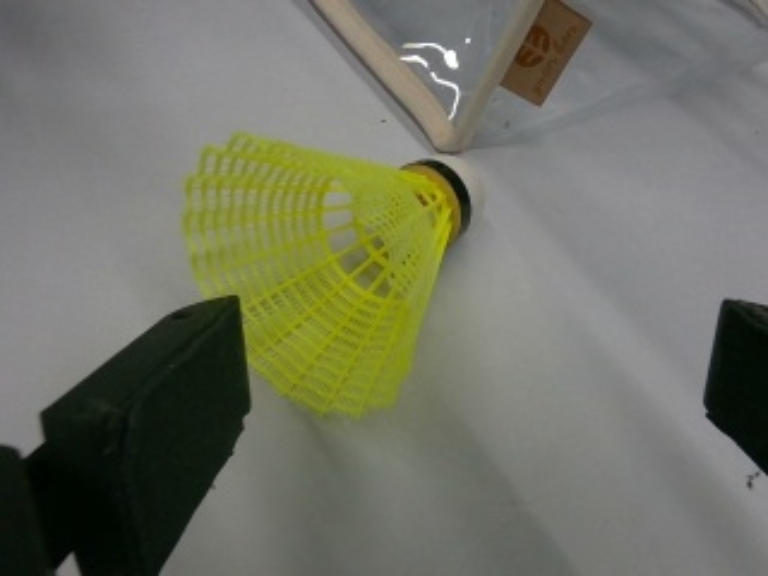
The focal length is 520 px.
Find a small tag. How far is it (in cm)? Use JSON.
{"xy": [558, 32], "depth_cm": 16.6}
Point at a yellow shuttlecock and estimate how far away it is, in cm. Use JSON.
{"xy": [320, 231], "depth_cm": 15.1}
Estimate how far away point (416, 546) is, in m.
0.117
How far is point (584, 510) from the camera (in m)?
0.129
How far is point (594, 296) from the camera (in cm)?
16.7
